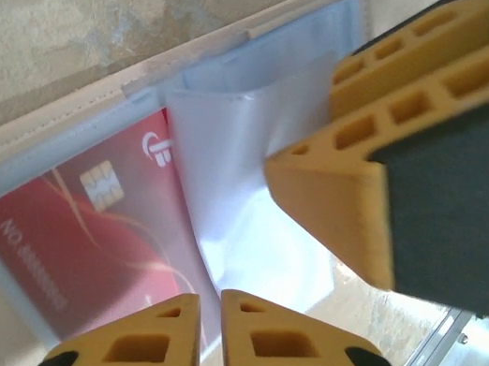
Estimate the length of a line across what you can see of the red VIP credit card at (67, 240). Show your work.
Real size ≈ 5.2 cm
Endpoints: (0, 259), (185, 207)
Apparent size = √((185 - 0)² + (259 - 207)²) = 192 px
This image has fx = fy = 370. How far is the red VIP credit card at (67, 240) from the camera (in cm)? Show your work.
Depth = focal length · real size / apparent size = 370 · 5.2 / 192 = 10.0 cm
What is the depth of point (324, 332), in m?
0.07
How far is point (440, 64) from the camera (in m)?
0.09
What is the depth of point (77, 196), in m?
0.09
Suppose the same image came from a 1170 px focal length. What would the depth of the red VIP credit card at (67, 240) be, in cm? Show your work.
Depth = focal length · real size / apparent size = 1170 · 5.2 / 192 = 31.7 cm
